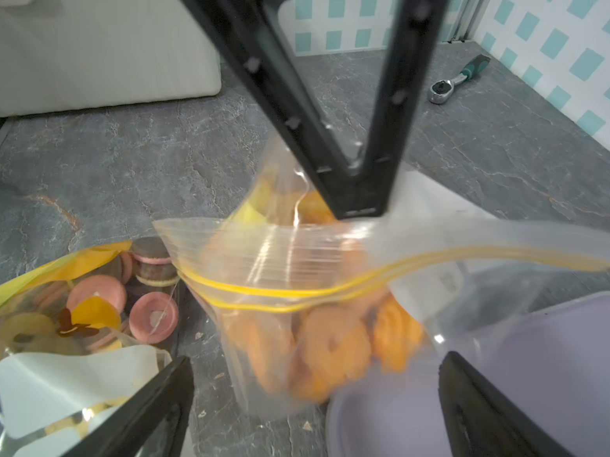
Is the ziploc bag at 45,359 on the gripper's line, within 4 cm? nope
